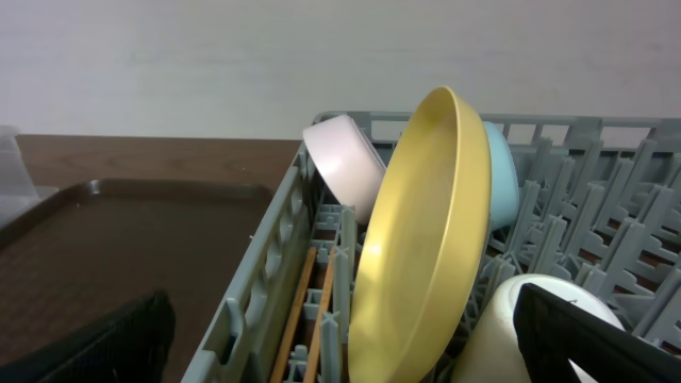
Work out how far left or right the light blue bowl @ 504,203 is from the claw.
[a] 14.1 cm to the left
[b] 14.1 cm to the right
b
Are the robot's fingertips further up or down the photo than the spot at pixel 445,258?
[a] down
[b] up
a
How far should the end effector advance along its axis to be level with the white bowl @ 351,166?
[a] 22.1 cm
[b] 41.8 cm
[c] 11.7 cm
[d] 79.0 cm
a
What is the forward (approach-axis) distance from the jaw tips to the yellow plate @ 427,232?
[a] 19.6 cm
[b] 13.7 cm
b
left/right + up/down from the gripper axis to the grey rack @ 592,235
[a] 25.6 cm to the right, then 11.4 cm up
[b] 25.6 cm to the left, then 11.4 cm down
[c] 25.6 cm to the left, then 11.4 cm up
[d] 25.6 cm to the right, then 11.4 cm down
d
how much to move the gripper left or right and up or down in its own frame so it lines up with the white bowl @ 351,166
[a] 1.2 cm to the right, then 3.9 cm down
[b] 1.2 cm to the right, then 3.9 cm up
a
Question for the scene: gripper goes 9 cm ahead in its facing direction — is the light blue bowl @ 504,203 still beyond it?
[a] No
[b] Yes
b
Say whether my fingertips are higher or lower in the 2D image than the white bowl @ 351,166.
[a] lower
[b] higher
a
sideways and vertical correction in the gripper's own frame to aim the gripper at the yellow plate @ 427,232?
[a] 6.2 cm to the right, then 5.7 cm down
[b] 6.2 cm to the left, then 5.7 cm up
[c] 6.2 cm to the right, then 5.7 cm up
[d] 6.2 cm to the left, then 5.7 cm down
a
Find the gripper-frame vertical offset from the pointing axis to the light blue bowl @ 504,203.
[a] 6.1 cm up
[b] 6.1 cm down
b
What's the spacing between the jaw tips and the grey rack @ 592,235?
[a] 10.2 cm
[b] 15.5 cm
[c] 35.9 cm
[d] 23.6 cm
c
